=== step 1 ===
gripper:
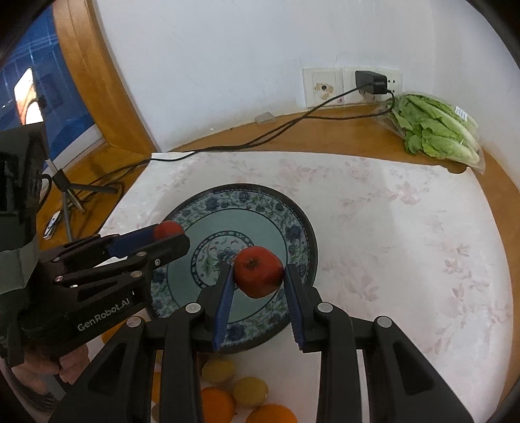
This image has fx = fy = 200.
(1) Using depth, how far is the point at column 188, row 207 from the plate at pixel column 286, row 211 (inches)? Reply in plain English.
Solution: Close to 4.5 inches.
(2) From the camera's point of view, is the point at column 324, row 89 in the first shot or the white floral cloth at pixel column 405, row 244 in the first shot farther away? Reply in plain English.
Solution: Probably the point at column 324, row 89 in the first shot.
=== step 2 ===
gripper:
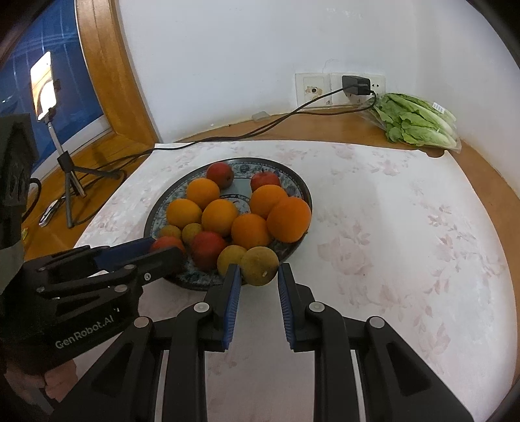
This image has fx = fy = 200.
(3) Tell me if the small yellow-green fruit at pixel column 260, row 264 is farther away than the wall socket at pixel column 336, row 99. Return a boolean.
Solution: false
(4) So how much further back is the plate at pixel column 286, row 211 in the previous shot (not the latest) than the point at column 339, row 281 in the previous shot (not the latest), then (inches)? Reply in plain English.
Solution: 1.6 inches more distance.
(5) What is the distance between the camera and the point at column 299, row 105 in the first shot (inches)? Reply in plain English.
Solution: I'd estimate 14.3 inches.
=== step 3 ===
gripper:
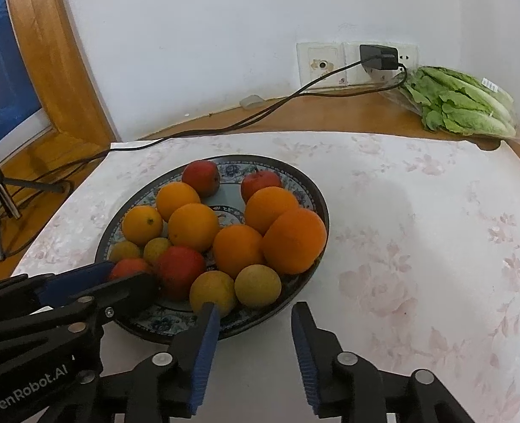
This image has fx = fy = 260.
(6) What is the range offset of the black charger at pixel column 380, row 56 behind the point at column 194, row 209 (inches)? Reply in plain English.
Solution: Just about 6.6 inches.
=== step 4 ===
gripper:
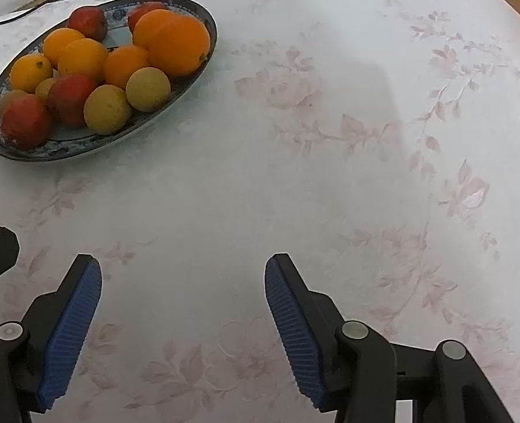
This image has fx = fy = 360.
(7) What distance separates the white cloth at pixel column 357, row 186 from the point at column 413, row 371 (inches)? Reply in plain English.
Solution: ~3.9 inches
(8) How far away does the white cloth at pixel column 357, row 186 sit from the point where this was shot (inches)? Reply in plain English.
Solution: Close to 6.3 inches.
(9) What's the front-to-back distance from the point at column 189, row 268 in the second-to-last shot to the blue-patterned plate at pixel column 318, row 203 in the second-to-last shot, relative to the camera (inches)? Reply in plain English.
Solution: Roughly 1.5 inches.
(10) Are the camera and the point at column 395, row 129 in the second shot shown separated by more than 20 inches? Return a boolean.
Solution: false
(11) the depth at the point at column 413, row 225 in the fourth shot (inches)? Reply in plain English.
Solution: It's about 5.9 inches away.
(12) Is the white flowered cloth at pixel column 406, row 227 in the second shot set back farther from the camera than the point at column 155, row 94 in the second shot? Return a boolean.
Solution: false
